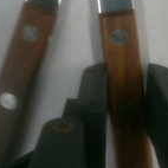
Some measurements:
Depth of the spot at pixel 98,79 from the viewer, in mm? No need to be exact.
83 mm
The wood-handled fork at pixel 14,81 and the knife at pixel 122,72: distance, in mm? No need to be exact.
46 mm
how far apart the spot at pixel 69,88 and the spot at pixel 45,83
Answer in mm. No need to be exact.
10 mm
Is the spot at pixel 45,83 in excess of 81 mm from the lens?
yes
